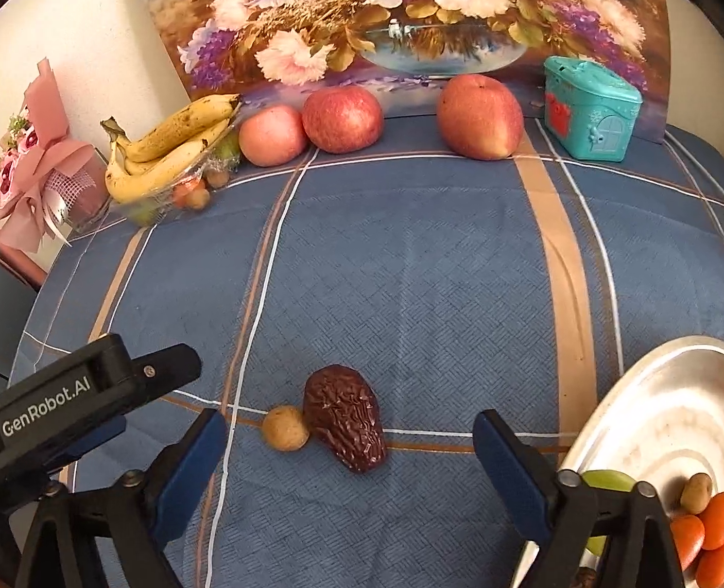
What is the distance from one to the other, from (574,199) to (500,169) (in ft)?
0.214

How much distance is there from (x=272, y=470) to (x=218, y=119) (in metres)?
0.313

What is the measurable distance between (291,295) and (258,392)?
68 millimetres

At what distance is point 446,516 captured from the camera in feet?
0.399

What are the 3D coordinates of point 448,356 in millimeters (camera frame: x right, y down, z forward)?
(47, 33, 163)

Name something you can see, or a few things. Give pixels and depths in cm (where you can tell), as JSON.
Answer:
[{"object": "pink bouquet", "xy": [34, 172]}, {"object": "metal plate", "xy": [658, 409]}, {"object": "flower painting", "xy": [400, 17]}, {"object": "teal toy house", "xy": [591, 109]}, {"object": "wrinkled dark red date", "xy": [345, 418], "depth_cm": 13.6}, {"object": "small round tan fruit", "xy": [286, 428], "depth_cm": 14.5}]

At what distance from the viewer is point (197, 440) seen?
77 millimetres

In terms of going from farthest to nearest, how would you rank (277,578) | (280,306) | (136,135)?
(136,135), (280,306), (277,578)

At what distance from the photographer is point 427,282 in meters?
0.187

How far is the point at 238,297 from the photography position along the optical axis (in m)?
0.223

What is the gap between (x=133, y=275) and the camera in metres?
0.285

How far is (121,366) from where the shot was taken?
68mm

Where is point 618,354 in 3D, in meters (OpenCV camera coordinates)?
(0.149, 0.030, 0.135)

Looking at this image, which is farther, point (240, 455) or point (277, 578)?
point (240, 455)

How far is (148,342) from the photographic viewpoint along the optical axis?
22.7cm

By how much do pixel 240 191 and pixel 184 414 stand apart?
0.723 ft

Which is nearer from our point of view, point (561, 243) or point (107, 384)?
point (107, 384)

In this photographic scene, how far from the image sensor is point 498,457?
80mm
